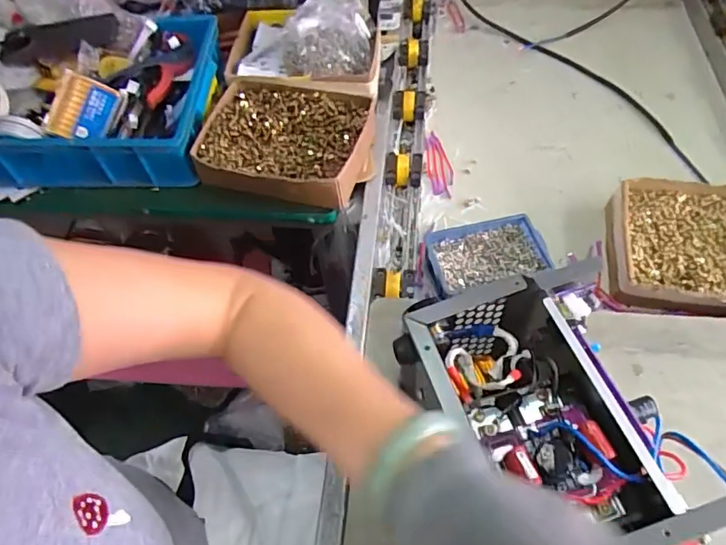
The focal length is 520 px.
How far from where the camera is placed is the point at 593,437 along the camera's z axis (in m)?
0.360

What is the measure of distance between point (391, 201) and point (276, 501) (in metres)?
0.414

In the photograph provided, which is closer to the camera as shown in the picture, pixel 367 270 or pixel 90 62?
pixel 367 270

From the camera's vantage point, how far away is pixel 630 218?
27.19 inches

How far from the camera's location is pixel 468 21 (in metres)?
1.090

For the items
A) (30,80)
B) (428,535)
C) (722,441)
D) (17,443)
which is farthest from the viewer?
(30,80)

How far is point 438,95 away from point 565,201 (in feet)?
1.011

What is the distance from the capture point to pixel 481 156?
839mm

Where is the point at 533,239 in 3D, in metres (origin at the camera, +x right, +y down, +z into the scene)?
(0.223, -0.043, 0.678)

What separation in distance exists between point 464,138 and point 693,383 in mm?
497

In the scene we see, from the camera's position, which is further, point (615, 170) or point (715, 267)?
point (615, 170)

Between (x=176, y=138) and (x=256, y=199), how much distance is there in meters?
0.125

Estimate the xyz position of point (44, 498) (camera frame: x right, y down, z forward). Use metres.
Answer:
(-0.139, 0.099, 0.227)

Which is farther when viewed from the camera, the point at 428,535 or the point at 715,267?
the point at 715,267

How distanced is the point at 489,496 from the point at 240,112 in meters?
0.632

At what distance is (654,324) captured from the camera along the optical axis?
0.561m

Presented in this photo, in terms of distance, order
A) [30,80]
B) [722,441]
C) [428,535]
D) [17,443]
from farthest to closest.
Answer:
[30,80]
[722,441]
[428,535]
[17,443]

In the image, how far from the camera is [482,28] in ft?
3.434

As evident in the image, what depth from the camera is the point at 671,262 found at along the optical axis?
656 millimetres

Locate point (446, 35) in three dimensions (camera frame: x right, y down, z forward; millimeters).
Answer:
(167, -477, 1041)

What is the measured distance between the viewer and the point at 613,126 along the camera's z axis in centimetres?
82.7

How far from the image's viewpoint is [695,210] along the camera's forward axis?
0.703 m

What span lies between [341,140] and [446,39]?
0.478m
